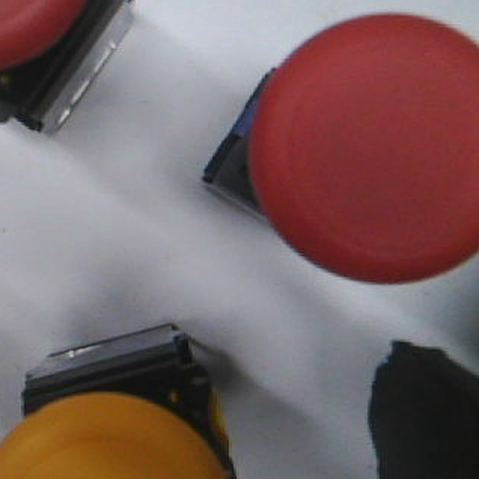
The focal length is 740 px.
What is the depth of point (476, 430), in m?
0.083
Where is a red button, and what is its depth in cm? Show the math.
Pixel: (387, 142)
Opposite edges: (388, 15), (388, 282)
Size in the image = 282 - 15 = 267 px
Physical size ≈ 3.7 cm
Distance from the camera = focal length · physical size / size in the image = 740 · 3.7 / 267 = 10.3 cm
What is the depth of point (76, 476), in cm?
10.5
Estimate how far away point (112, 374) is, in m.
0.144
